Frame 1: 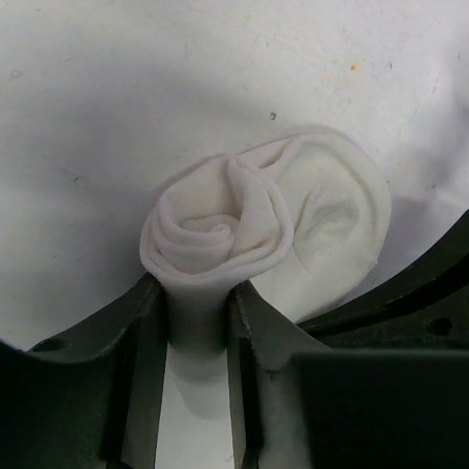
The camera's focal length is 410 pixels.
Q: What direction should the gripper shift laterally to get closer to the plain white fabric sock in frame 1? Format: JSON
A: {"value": "right"}
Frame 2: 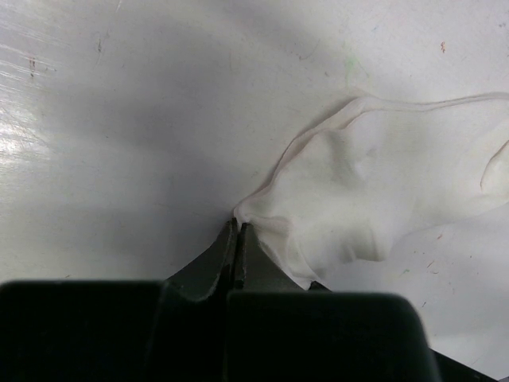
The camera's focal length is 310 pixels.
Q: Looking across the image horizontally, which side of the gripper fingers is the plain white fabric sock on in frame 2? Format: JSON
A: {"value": "right"}
